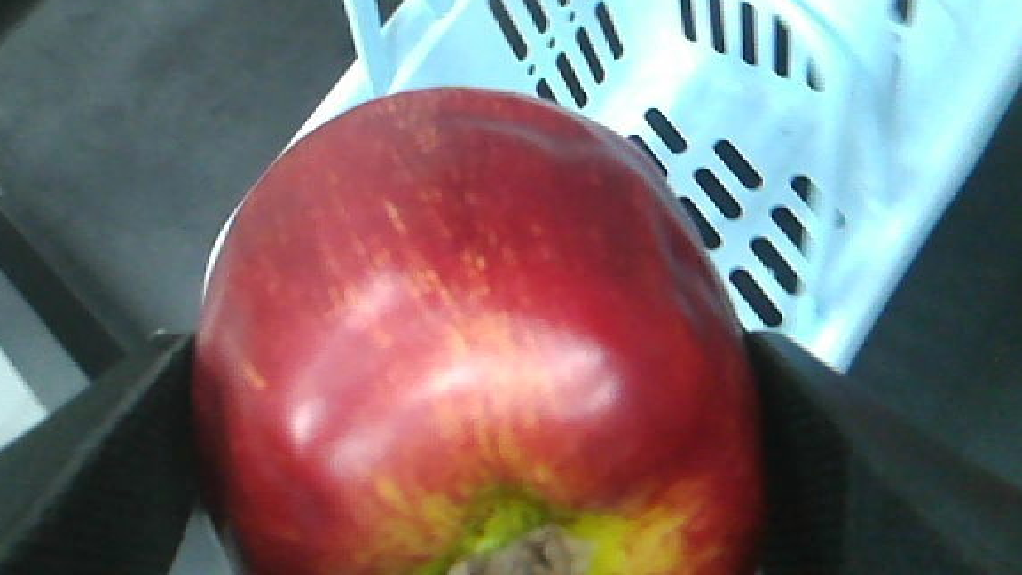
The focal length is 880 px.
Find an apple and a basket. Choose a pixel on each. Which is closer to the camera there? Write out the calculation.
Apple: pixel (476, 400), depth ~ 9.3 cm
Basket: pixel (795, 15), depth ~ 21.1 cm
Comparison: 9.3 < 21.1
Answer: apple
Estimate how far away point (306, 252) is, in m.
0.105
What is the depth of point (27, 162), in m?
0.608
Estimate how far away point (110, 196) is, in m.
0.569
